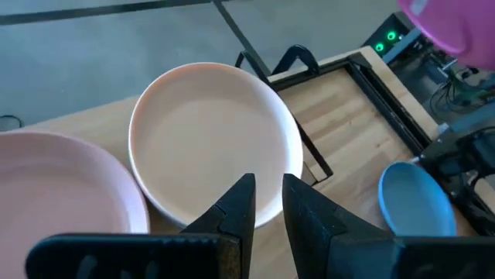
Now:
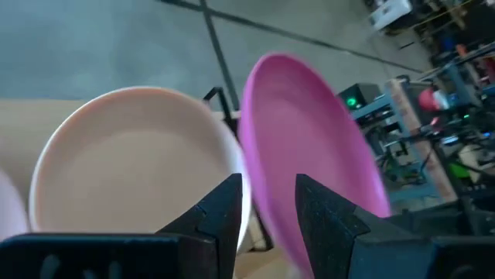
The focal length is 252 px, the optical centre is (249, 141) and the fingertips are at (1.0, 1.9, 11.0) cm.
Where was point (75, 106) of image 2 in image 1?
[136, 97]
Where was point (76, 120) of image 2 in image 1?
[144, 104]
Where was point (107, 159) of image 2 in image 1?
[175, 131]
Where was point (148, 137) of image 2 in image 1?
[201, 106]
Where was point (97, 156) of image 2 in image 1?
[166, 130]
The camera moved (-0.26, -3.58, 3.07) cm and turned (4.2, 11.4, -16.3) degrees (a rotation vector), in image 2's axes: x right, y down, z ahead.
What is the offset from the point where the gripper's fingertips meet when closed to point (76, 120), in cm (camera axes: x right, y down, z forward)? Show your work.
Match in image 1: (144, 104)
Lens distortion: small
Corrected for the turn = (144, 104) rotated by (-4.2, -11.4, 16.3) degrees = (96, 82)
Parallax in y = 82 − 120 = -38 px
Pixels from centre = 82 − 141 = -59 px
Depth = (focal length × move down − pixels from centre × move ahead) ÷ parallax = (252 × (-3.58) − (-59) × 3.07) ÷ (-38) = (-902.16 − (-181.13)) ÷ (-38) = -721.03 ÷ (-38) = 19.0 cm
Right of the camera ≈ -13.2 cm
Down from the camera ≈ -1.6 cm
From the fingertips = (right, down, depth) − fingertips = (-13.2, -1.6, 19.0) − (1.0, 1.9, 11.0) = (-14.2, -3.5, 8.0) cm
Between the fingers? no
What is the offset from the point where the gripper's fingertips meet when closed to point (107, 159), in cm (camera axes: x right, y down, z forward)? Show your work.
Match in image 1: (175, 131)
Lens distortion: small
Corrected for the turn = (175, 131) rotated by (-4.2, -11.4, 16.3) degrees = (121, 120)
Parallax in y = 120 − 159 = -39 px
Pixels from centre = 120 − 141 = -21 px
Depth = (focal length × move down − pixels from centre × move ahead) ÷ parallax = (252 × (-3.58) − (-21) × 3.07) ÷ (-39) = (-902.16 − (-64.47)) ÷ (-39) = -837.69 ÷ (-39) = 21.5 cm
Right of the camera = (x − centre x) × depth ÷ focal length = (107 − 249) × 21.5 ÷ 252 = -12.1 cm
Down from the camera = (y − centre y) × depth ÷ focal length = (159 − 141) × 21.5 ÷ 252 = 1.5 cm
From the fingertips = (right, down, depth) − fingertips = (-12.1, 1.5, 21.5) − (1.0, 1.9, 11.0) = (-13.1, -0.4, 10.5) cm
Between the fingers? no
